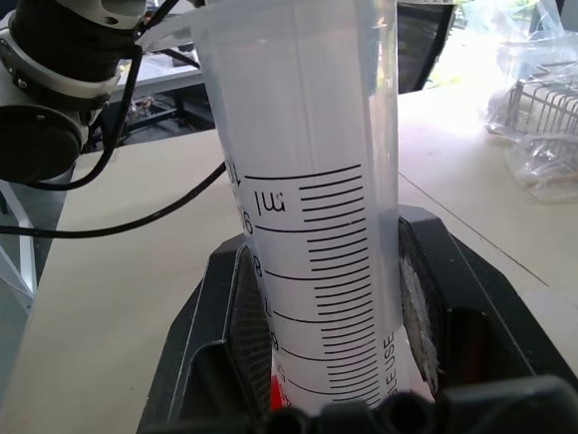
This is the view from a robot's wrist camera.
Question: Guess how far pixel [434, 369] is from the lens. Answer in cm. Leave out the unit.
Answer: 6.7

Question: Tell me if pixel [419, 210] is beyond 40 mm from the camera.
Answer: yes

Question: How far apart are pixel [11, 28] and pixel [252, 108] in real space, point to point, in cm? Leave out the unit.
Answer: 22.1

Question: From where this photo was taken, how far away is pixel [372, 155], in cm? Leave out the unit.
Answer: 7.1

